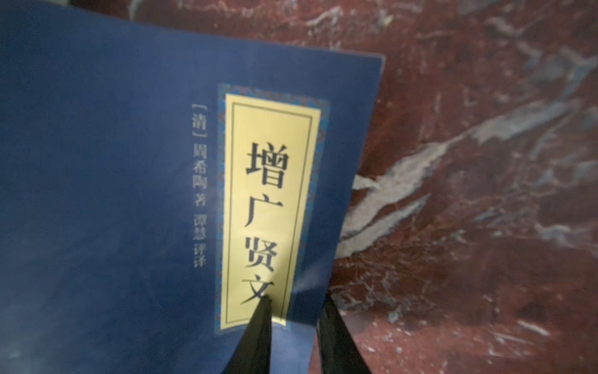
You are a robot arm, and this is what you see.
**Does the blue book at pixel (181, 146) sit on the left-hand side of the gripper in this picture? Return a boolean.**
True

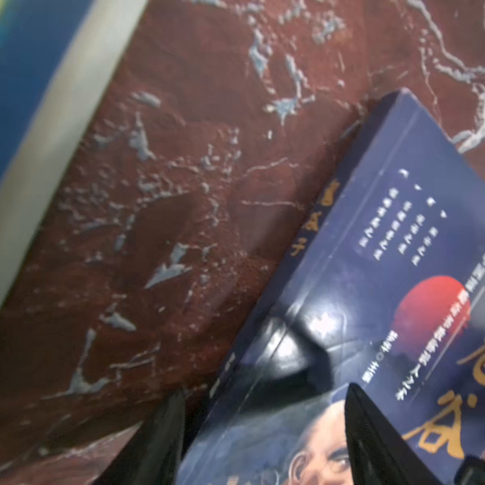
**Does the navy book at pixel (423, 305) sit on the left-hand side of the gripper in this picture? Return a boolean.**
False

